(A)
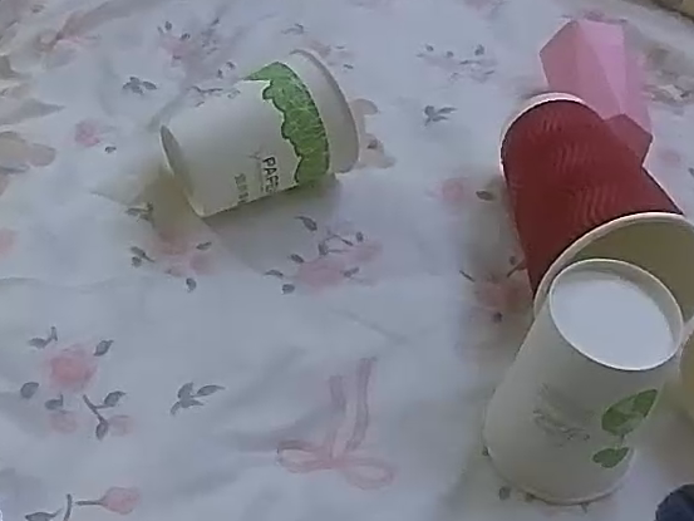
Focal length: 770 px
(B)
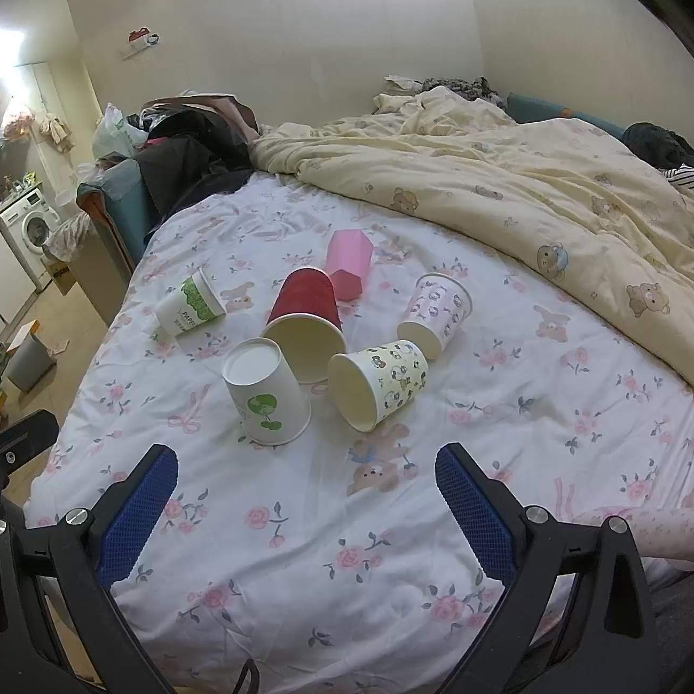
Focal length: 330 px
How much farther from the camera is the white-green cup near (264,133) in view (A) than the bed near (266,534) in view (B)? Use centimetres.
13.1 cm
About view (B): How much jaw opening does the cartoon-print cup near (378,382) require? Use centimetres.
~5.9 cm
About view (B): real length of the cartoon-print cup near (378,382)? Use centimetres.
~8.8 cm
